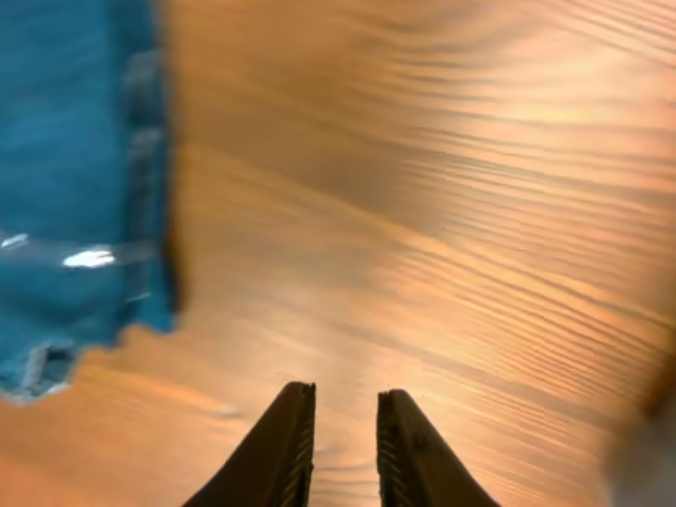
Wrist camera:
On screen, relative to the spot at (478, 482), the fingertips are higher.
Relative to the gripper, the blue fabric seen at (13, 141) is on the left.
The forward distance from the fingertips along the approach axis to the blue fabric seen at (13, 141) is 176 mm.
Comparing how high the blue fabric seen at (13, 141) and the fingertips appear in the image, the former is higher.
